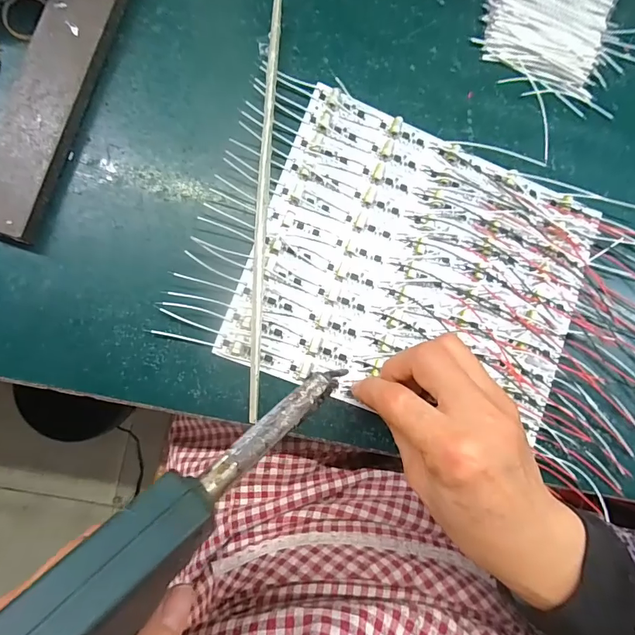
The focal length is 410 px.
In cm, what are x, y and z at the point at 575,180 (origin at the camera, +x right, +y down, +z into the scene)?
(19.4, -10.3, 32.3)

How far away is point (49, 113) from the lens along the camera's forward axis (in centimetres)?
23.7

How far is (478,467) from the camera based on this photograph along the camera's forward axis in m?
0.19

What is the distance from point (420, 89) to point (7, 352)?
1.064 ft

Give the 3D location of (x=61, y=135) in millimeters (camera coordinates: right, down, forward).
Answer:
(-151, -107, 239)

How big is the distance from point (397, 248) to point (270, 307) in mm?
97

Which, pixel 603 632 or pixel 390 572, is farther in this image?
pixel 390 572

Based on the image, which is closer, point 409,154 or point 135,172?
point 135,172

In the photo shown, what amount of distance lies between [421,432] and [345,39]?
26.7 cm

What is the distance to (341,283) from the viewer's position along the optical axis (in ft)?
0.92

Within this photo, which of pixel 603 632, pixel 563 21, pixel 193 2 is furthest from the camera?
pixel 563 21

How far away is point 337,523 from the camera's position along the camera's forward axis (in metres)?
0.31

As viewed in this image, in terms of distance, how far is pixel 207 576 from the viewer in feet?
1.04

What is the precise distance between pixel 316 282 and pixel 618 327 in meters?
0.23

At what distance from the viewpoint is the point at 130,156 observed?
0.26m

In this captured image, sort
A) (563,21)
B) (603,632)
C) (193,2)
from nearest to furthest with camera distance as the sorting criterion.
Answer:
(603,632), (193,2), (563,21)

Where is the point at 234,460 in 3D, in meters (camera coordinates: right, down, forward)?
(-0.036, 0.062, 0.179)

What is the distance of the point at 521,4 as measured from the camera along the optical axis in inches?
12.22

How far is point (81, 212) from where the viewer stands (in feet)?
0.82

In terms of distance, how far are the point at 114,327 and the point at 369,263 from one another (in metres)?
0.17

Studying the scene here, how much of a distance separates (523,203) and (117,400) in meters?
0.31

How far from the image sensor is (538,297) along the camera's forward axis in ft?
0.98

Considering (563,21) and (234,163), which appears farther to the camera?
(563,21)
